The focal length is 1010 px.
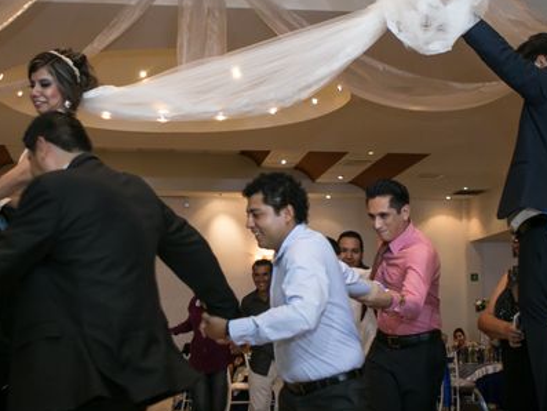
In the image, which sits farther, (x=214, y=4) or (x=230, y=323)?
(x=214, y=4)

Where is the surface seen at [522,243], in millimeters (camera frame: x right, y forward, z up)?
(796, 3230, -121)

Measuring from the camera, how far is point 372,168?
53.0ft

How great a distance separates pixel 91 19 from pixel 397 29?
164 inches

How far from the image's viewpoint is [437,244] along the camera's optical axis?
18832 mm

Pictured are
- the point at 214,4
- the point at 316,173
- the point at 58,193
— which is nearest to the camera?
the point at 58,193

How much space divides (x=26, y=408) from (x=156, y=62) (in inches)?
297

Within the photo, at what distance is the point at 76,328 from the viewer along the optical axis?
8.55 ft

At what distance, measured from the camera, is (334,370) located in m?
3.45

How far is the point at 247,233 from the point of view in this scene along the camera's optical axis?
18382 millimetres

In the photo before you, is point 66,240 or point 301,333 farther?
point 301,333

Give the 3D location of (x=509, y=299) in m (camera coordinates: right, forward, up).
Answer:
(1.13, 4.87, -0.45)

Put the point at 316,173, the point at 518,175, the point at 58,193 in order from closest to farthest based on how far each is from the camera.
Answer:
the point at 58,193
the point at 518,175
the point at 316,173

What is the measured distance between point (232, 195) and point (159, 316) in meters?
15.0

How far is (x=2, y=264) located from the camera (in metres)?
2.53

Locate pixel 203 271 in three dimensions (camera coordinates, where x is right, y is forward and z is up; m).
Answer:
(-0.22, 3.14, -0.20)

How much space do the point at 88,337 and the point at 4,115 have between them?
28.2 feet

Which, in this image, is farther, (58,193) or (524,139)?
(524,139)

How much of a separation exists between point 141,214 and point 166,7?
4184mm

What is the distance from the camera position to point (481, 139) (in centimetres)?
1256

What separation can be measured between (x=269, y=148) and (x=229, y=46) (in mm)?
5698

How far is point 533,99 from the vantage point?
3.17m

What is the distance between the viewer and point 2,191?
3432 mm
